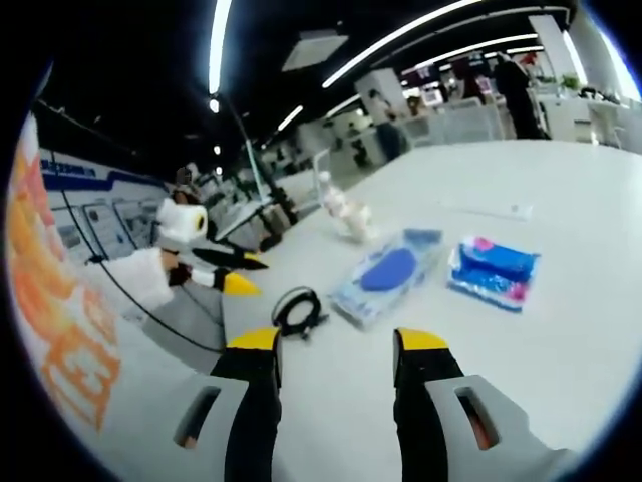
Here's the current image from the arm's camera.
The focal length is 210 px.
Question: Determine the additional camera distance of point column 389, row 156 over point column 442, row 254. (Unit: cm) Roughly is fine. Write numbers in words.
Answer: three hundred twenty-three centimetres

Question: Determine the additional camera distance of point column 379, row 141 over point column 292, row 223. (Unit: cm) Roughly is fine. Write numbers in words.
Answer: two hundred fifty-six centimetres

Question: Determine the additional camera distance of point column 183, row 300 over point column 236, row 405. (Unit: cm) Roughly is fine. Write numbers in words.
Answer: thirty-seven centimetres

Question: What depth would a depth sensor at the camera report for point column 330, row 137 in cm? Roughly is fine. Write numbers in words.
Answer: four hundred fifty-nine centimetres

